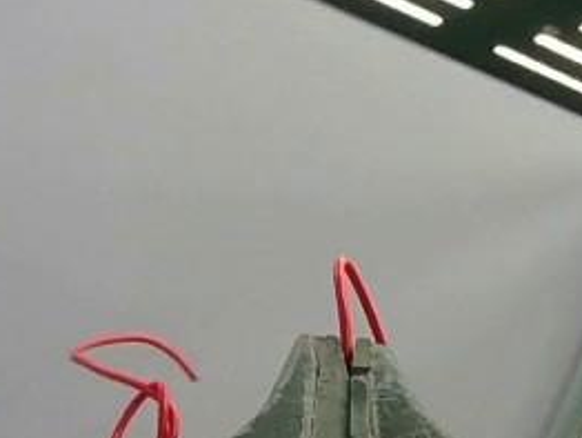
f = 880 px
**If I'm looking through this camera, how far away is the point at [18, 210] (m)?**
0.799 meters, roughly.

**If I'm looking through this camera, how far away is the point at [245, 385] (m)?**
0.830 meters, roughly.

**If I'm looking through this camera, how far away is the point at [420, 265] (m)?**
0.826 meters, roughly.

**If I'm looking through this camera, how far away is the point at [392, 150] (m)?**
0.812 meters, roughly.

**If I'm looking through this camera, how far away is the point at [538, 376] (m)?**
0.847 meters, roughly.

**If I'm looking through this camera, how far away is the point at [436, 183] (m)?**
0.818 meters, roughly.

